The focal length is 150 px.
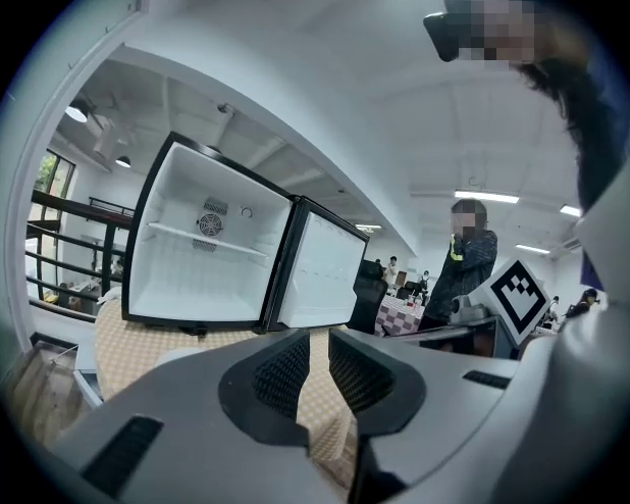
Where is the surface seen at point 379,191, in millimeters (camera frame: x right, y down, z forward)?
(1149, -1083, 2508)

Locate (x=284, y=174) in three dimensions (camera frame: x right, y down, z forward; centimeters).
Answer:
(-86.6, -220.4, 409.4)

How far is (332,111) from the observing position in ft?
5.00

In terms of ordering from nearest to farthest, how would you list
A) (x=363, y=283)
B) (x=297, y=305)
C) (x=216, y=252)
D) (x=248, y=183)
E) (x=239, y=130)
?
(x=248, y=183) → (x=297, y=305) → (x=216, y=252) → (x=363, y=283) → (x=239, y=130)

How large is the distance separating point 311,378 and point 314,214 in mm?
488

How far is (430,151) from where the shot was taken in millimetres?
2179

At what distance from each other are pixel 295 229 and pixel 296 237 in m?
0.03

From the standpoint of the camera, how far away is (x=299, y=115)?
4.118ft

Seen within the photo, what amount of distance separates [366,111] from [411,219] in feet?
10.30

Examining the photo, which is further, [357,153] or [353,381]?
[357,153]

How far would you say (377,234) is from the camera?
16.576 ft

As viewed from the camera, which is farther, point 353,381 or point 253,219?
point 253,219

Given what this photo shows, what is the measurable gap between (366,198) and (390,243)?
325.6cm

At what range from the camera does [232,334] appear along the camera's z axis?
0.43 metres

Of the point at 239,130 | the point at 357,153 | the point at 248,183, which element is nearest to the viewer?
the point at 248,183

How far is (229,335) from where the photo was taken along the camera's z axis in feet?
1.36

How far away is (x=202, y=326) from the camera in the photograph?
35.7 centimetres

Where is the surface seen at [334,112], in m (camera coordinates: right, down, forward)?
(0.244, -1.772, 1.549)

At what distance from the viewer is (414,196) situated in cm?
351.0

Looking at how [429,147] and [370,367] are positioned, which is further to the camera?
[429,147]

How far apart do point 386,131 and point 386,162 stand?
584 millimetres

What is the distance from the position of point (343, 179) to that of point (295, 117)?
978 millimetres

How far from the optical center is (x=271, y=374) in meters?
0.06
